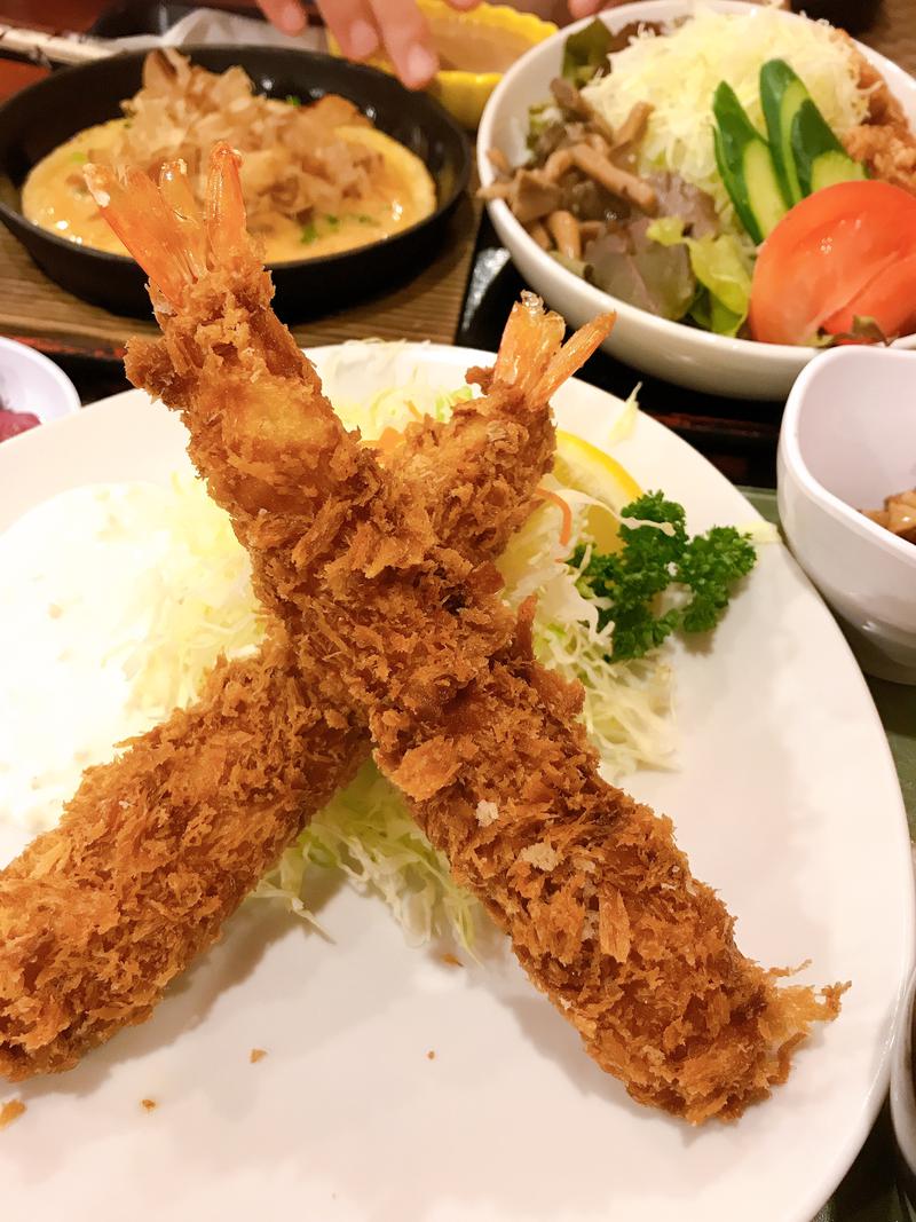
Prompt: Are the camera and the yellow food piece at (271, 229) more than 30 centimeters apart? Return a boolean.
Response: True

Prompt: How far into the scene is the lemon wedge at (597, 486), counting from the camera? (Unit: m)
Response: Its depth is about 0.279 meters.

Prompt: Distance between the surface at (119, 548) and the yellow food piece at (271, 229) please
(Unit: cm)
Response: ~14.2 centimeters

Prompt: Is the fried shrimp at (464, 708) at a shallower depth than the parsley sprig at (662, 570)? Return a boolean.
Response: True

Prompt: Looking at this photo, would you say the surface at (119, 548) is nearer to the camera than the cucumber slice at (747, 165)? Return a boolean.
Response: True

